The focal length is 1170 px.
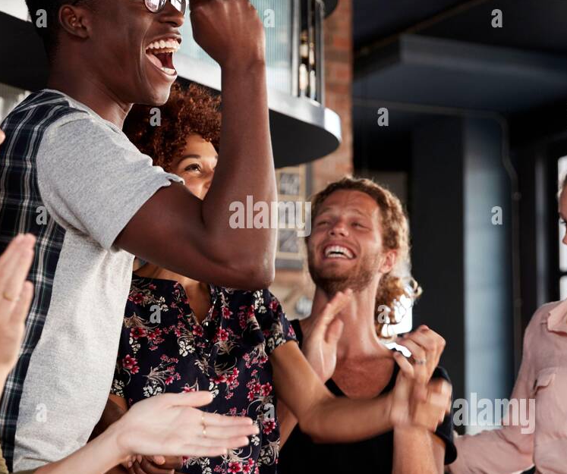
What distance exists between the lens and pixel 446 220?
25.7ft

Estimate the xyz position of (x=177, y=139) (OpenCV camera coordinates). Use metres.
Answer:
(-0.17, -0.16, 1.92)

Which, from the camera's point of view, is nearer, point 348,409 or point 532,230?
point 348,409

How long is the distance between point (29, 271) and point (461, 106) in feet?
21.1

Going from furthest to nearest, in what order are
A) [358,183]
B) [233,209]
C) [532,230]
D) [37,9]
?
[532,230] → [358,183] → [37,9] → [233,209]

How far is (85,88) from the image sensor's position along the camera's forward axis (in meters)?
1.55

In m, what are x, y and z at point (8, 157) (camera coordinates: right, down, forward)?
(-0.33, -0.10, 1.40)

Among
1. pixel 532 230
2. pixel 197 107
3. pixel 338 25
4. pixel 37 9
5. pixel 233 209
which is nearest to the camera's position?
pixel 233 209

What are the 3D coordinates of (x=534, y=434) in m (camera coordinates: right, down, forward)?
(0.45, 0.36, 2.10)

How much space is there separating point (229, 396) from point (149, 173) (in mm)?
496

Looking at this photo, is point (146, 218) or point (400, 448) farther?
point (400, 448)

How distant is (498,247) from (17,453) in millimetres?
6629

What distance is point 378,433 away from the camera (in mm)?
1994

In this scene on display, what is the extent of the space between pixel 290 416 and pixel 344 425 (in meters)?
0.10

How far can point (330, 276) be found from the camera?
2.26m

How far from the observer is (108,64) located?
61.7 inches

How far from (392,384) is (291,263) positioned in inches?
121

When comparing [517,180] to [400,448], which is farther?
[517,180]

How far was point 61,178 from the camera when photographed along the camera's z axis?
1.37 meters

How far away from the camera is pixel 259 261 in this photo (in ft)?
4.42

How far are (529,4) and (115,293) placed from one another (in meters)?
5.04

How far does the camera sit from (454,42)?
667 centimetres

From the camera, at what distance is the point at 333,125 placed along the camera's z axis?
4.37 meters
